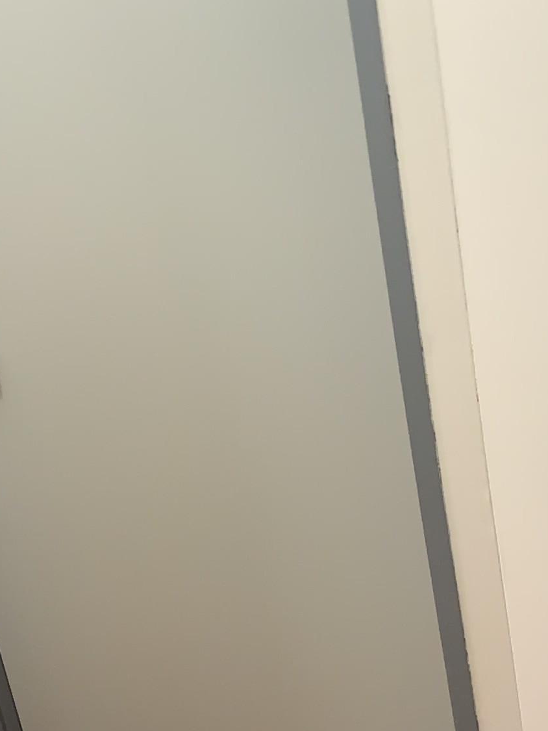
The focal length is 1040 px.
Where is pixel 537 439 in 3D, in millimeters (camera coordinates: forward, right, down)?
(1253, 313, 88)

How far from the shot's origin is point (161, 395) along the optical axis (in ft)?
6.07

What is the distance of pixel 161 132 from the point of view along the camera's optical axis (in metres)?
1.69

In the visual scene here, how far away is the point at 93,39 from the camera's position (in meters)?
1.67

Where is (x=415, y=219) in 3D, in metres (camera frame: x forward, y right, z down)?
(1.21, 0.16, -0.17)

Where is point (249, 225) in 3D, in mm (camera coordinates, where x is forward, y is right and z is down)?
(1695, -40, -228)

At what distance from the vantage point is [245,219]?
170cm

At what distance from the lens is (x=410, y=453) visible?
52.9 inches

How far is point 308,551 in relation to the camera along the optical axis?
6.09 feet

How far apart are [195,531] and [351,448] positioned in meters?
0.36

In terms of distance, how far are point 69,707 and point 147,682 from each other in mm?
216

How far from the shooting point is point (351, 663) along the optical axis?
1901 millimetres

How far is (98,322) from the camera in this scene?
6.03ft

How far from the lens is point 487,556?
4.35 ft

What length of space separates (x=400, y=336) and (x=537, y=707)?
53 centimetres
